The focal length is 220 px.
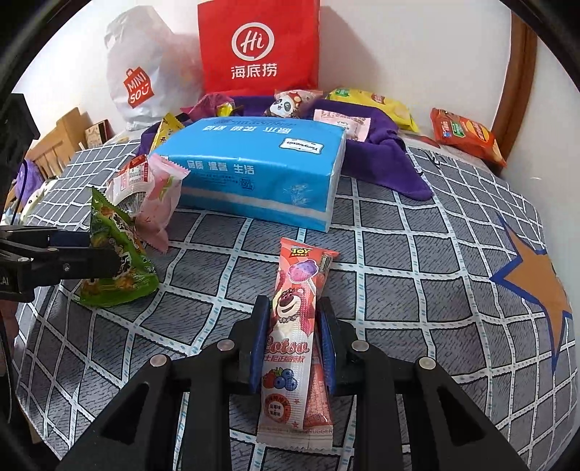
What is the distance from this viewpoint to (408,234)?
163 mm

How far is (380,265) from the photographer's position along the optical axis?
0.477 feet

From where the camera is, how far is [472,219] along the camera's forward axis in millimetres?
180

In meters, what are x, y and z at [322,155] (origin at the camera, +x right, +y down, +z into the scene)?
(0.018, -0.058, 0.132)

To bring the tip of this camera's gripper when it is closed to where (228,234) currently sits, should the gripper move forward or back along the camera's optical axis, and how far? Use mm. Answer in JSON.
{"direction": "forward", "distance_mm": 33}

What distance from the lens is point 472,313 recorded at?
0.112 m

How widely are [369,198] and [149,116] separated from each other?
51.2cm

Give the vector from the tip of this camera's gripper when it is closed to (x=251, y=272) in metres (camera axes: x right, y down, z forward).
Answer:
(-0.029, -0.020, 0.013)

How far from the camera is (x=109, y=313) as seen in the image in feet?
0.342

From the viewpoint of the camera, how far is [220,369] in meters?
0.064

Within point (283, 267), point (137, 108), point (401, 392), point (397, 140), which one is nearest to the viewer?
point (401, 392)

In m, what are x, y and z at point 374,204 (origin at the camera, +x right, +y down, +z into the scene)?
(0.072, -0.038, 0.188)

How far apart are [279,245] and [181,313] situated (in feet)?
0.263

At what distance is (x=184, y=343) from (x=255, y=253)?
77 mm

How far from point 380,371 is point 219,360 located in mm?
55

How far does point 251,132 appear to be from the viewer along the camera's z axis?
15.1 cm

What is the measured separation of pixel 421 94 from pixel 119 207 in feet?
1.923

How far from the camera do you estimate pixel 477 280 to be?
13.1 cm

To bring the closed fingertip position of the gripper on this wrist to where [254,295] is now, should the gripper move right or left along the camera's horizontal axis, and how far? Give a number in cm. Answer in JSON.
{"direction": "left", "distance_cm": 2.5}

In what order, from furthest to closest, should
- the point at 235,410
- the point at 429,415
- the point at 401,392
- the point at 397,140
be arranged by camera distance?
the point at 397,140, the point at 235,410, the point at 401,392, the point at 429,415

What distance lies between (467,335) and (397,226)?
10.4 centimetres

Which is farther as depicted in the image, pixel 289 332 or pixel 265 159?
pixel 265 159

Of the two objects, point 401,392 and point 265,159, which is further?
point 265,159

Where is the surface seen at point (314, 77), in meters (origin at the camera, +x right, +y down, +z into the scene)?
(0.037, -0.313, 0.326)

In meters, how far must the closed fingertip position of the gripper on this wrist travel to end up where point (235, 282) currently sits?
0.041

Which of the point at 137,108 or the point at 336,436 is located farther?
the point at 137,108

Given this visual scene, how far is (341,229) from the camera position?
6.62 inches
